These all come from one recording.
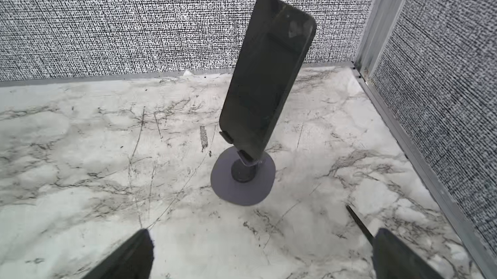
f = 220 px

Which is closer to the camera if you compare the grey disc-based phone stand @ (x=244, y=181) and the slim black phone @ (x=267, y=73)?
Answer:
slim black phone
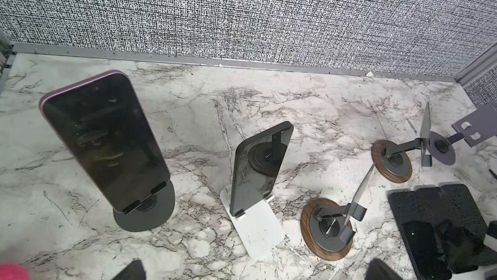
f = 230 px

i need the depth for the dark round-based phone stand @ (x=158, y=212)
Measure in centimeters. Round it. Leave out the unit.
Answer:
33
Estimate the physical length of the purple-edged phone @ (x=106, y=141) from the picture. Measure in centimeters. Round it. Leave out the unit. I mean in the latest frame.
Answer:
15
